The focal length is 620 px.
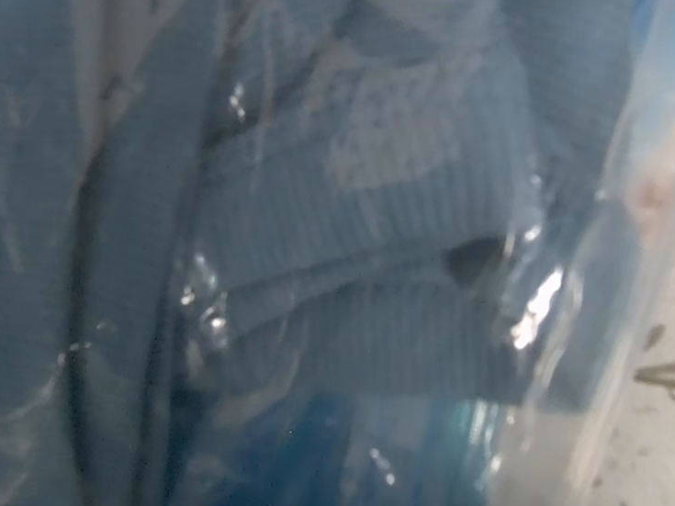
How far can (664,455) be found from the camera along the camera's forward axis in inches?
3.91

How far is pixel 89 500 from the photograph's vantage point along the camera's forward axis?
0.103 metres

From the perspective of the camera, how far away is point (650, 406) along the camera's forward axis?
0.327 feet

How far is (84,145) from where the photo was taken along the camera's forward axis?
9.6 cm
